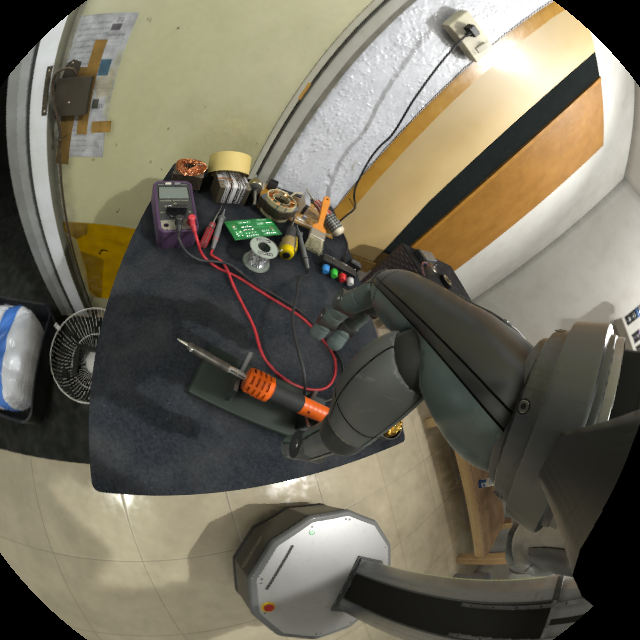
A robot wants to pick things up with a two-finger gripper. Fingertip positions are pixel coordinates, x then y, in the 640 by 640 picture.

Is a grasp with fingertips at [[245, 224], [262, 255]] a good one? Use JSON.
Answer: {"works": false, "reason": "finger_hits_object"}

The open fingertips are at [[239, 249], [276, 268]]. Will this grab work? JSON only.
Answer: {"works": true}

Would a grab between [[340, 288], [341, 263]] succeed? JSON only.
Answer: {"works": true}

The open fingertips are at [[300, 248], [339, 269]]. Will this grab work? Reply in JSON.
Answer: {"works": false, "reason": "finger_hits_object"}

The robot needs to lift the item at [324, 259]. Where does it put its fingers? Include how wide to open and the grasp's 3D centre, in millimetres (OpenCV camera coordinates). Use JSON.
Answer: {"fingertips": [[315, 258], [352, 289]], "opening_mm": 87, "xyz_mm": [26, -84, 427]}

